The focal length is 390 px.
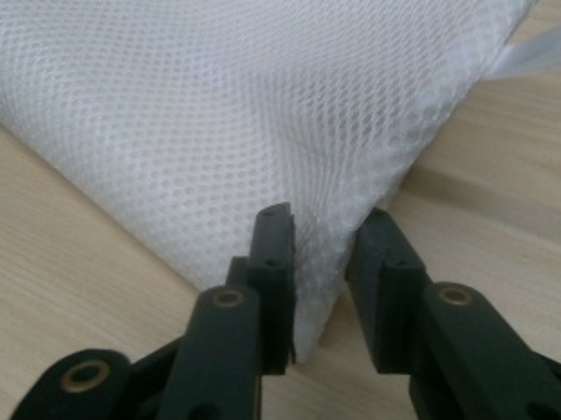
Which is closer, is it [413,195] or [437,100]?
[437,100]

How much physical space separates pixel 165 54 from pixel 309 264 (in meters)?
0.117

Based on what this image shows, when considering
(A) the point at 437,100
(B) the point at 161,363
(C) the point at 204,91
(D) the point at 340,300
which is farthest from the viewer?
(C) the point at 204,91

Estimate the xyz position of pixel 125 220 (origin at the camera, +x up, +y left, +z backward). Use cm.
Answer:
(-0.4, 5.6, -14.3)

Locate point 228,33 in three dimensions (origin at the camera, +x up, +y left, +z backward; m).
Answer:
(0.074, 0.022, -0.163)

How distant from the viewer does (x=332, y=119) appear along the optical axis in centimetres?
11.5

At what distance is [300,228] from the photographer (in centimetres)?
10.2

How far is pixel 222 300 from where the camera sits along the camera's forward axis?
6.9 cm

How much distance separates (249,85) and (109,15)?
0.094 metres

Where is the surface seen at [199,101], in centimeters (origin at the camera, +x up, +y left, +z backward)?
(4.0, 3.0, -14.5)

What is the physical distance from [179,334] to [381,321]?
0.284 feet

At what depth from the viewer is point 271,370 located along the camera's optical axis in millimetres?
76

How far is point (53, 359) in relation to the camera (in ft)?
0.473

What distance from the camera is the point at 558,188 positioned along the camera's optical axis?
126 mm

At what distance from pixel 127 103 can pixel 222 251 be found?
74 mm

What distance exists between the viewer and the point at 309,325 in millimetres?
98

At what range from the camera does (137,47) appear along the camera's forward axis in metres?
0.164

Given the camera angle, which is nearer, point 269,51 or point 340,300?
point 340,300

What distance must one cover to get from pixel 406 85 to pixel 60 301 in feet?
0.477

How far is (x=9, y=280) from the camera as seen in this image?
0.528 ft

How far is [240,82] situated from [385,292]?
10.4 cm

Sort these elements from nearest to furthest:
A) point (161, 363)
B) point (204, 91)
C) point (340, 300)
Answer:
point (161, 363) → point (340, 300) → point (204, 91)

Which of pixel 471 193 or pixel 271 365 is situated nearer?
pixel 271 365
